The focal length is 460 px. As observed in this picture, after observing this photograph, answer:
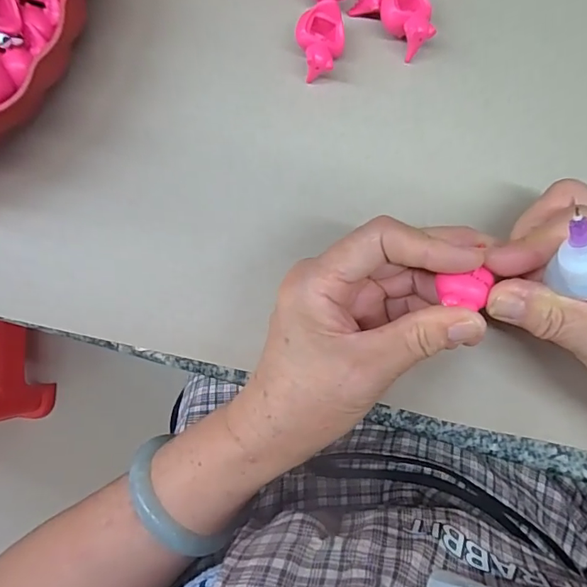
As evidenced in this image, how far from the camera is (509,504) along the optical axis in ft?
0.938

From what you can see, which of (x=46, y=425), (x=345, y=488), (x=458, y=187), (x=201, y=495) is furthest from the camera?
(x=46, y=425)

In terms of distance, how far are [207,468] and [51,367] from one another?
99.1cm

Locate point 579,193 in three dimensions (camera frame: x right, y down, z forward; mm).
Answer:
(124, -43, 196)

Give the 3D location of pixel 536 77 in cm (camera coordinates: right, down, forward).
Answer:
(12.7, -11.3, 23.6)

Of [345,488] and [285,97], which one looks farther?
[345,488]

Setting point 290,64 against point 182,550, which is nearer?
point 182,550

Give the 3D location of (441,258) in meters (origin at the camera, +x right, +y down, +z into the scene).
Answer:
(0.061, -0.014, 0.188)

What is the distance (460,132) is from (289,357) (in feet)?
0.491

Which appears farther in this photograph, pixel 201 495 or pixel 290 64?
pixel 290 64

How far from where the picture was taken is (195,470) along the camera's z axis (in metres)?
0.219

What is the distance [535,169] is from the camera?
236 mm

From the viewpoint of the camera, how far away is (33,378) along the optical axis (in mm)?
1055

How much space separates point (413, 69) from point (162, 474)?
0.807 feet

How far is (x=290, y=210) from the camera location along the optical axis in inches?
9.84

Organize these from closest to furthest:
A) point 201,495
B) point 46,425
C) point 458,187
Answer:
point 201,495, point 458,187, point 46,425

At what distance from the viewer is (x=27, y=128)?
270 millimetres

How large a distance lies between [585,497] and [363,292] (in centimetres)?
26.7

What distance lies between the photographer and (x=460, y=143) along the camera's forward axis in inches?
9.46

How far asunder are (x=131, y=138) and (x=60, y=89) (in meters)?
0.048

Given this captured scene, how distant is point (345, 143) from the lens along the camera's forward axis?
0.817ft

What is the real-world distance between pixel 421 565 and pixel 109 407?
108.3 centimetres

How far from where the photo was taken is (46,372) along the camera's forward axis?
3.510 ft
